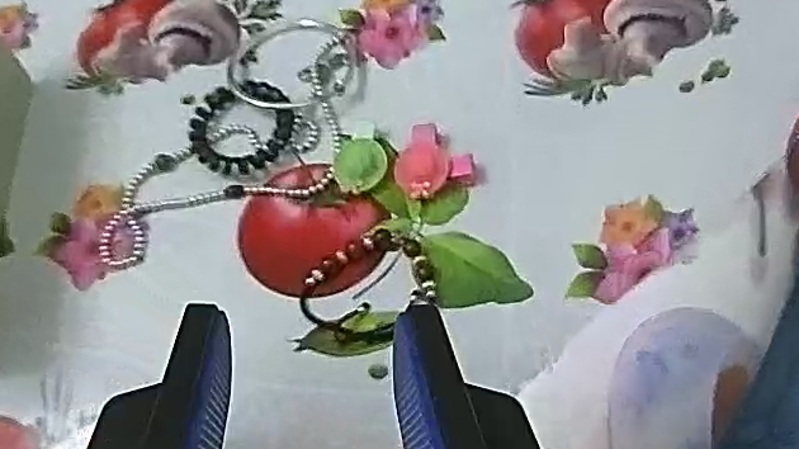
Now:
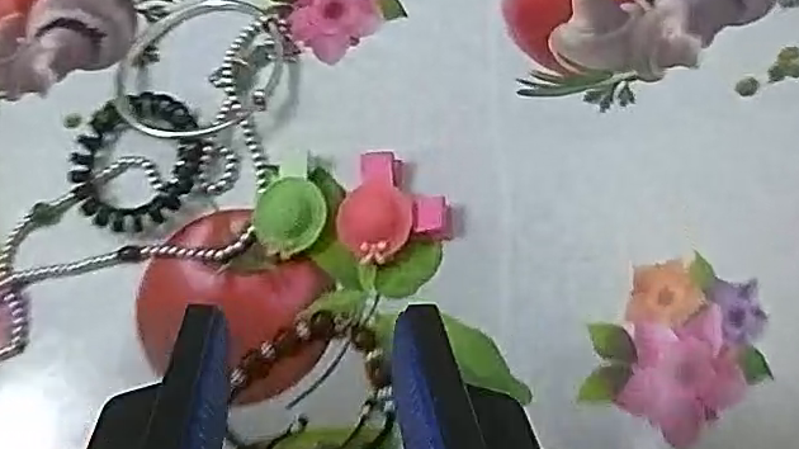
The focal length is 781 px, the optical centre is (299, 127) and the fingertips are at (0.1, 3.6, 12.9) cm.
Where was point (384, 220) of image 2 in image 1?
[428, 167]
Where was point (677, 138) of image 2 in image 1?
[637, 121]
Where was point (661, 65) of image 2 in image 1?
[626, 74]
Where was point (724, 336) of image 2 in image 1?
[671, 248]
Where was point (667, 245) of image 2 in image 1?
[629, 192]
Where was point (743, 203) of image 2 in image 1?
[682, 162]
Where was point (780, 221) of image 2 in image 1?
[708, 173]
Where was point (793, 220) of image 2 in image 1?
[717, 172]
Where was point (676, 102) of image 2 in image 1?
[636, 97]
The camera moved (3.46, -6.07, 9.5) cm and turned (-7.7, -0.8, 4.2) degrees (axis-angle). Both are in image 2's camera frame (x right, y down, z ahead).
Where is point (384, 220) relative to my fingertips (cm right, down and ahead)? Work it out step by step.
In image 1: (428, 167)
Lens distortion: small
Without the rotation = (428, 167) rotated by (7.7, 0.8, -4.2) degrees = (438, 52)
Shift in y = 52 - 220 = -168 px
Pixels from centre = 52 - 127 = -75 px
Depth = (focal length * move down - pixels from centre * move ahead) / shift = (781 * (-6.07) - (-75) * 9.5) / (-168) = (-4740.67 - (-712.5)) / (-168) = -4028.17 / (-168) = 24.0 cm
Right of the camera = (x - centre x) * depth / focal length = (384 - 299) * 24.0 / 781 = 2.6 cm
Down from the camera = (y - centre y) * depth / focal length = (220 - 127) * 24.0 / 781 = 2.9 cm
Offset = (right, down, depth) - fingertips = (2.6, 2.9, 24.0) - (0.1, 3.6, 12.9) = (2.5, -0.7, 11.1) cm
If I closed now, would that point be between the fingertips? no
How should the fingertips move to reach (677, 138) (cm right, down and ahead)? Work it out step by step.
In image 1: (637, 121)
Lens distortion: noticeable, but triangulation still works here
Without the rotation = (637, 121) rotated by (7.7, 0.8, -4.2) degrees = (649, -11)
Shift in y = -11 - 138 = -149 px
Pixels from centre = -11 - 127 = -138 px
Depth = (focal length * move down - pixels from centre * move ahead) / shift = (781 * (-6.07) - (-138) * 9.5) / (-149) = (-4740.67 - (-1311)) / (-149) = -3429.67 / (-149) = 23.0 cm
Right of the camera ≈ 12.2 cm
Down from the camera ≈ 0.4 cm
Offset = (right, down, depth) - fingertips = (12.2, 0.4, 23.0) - (0.1, 3.6, 12.9) = (12.1, -3.2, 10.1) cm
If I closed now, would that point be between the fingertips? no
